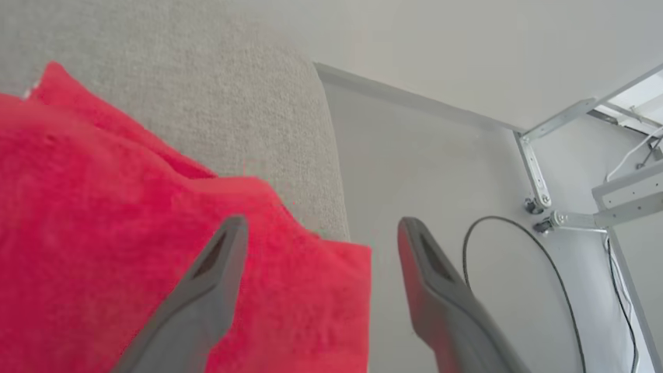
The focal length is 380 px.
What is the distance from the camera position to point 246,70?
293 millimetres

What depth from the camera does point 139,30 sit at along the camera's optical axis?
0.25m

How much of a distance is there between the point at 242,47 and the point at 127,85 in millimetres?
105

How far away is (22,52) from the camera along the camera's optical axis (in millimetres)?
198

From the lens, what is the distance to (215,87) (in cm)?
26.7

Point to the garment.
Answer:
(15, 254)

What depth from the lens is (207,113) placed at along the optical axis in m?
0.25

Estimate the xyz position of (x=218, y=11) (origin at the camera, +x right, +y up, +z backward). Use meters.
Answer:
(-0.094, 0.144, -0.303)

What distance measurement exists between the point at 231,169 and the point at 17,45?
13.7 centimetres

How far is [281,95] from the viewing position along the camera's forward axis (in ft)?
1.00

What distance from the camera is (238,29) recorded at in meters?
0.31

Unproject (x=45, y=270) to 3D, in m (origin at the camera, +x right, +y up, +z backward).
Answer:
(-0.106, -0.032, -0.139)

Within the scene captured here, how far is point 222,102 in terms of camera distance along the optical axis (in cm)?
26.5
